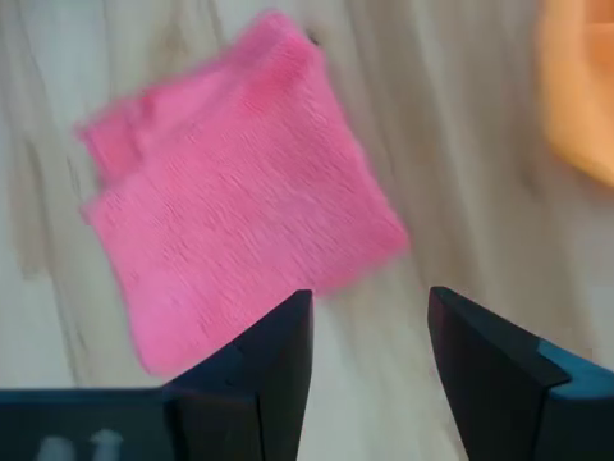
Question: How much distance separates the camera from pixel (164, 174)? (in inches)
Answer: ~10.3 inches.

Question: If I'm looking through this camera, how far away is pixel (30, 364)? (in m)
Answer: ~0.279 metres.

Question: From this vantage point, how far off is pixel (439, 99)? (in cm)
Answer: ~22.6 centimetres.

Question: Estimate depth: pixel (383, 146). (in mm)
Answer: ~232 millimetres.

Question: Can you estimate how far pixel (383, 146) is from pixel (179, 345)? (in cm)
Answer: ~16.9 centimetres.

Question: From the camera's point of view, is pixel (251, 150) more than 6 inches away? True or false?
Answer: True.

